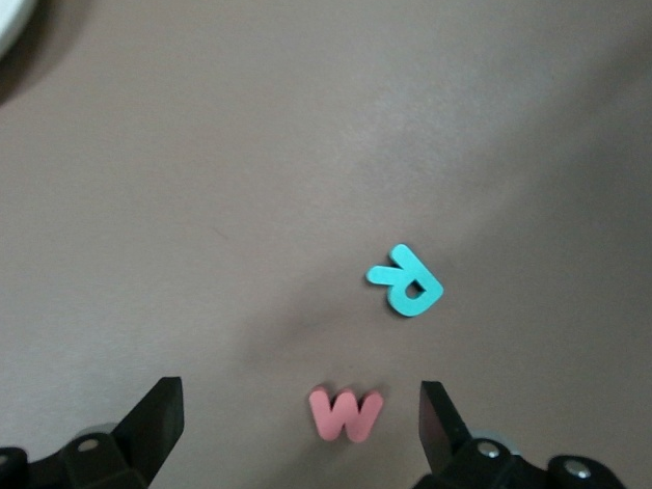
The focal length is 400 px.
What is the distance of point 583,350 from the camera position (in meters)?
0.210

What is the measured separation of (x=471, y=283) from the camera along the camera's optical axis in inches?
8.26

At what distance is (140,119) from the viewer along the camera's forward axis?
0.207m

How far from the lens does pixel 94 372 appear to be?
200mm

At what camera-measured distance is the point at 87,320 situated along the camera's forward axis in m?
0.201

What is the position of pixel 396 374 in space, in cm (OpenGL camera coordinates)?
(3.6, -6.7, -20.6)

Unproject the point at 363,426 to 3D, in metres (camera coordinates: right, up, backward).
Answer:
(0.019, -0.089, -0.196)

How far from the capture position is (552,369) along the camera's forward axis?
0.685 feet

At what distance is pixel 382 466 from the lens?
0.203m

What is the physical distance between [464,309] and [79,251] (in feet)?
0.655

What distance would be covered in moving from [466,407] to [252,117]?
0.187 meters

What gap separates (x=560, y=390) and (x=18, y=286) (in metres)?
0.283

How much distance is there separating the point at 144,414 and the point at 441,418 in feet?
0.295

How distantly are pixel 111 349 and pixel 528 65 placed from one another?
0.265 metres

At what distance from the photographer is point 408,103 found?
213mm

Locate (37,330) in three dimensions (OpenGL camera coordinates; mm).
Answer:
(-144, -43, -200)

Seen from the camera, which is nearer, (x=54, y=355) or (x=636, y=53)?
(x=54, y=355)

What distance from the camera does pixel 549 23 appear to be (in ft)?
0.718

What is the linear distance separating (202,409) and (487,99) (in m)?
0.220
